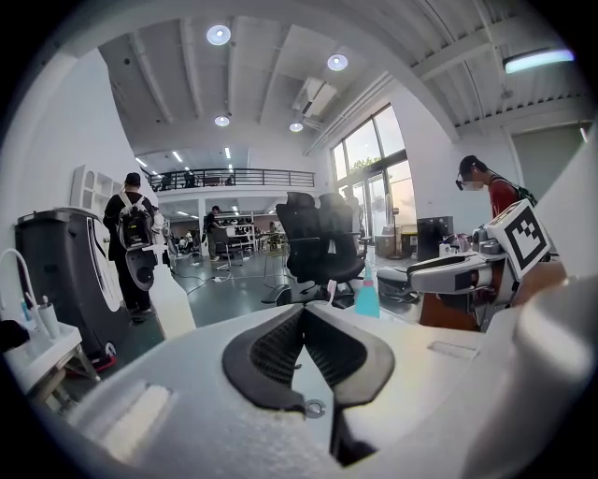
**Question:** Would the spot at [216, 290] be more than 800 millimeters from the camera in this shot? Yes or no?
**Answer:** yes

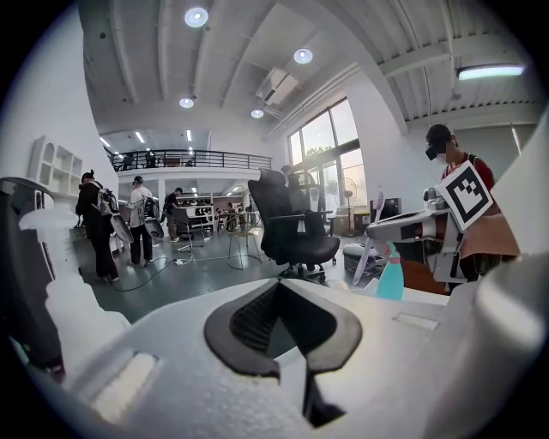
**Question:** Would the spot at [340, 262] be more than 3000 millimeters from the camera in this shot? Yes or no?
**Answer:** no

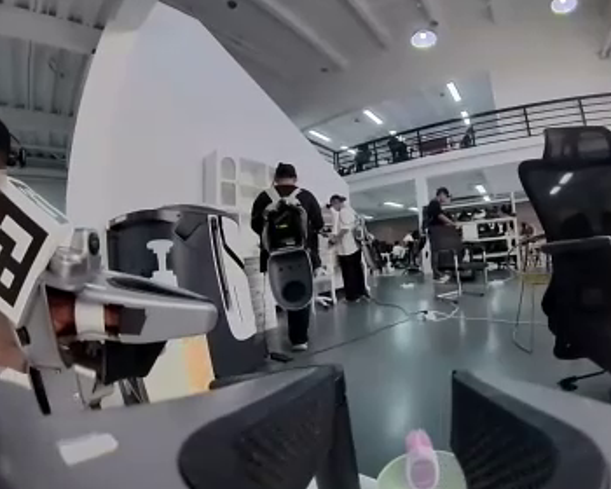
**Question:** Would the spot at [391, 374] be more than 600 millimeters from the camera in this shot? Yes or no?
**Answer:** yes

